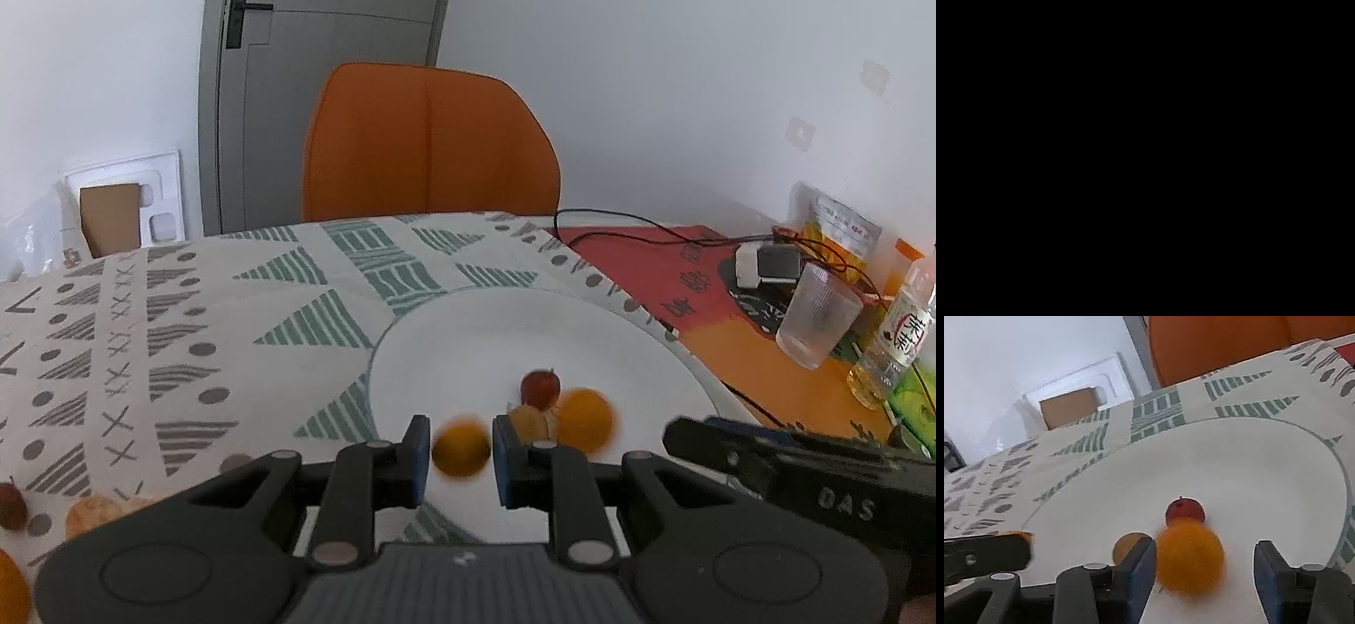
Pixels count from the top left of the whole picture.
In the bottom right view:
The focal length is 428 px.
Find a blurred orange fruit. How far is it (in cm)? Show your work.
Position in the image: (1191, 558)
Opposite edges: (1191, 517), (1191, 598)
Size in pixels = 598 - 517 = 81 px
Actual size ~ 4.2 cm
Depth = focal length * actual size / size in pixels = 428 * 4.2 / 81 = 22.2 cm
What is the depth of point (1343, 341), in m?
0.489
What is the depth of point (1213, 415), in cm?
39.7
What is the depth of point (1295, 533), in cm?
21.4
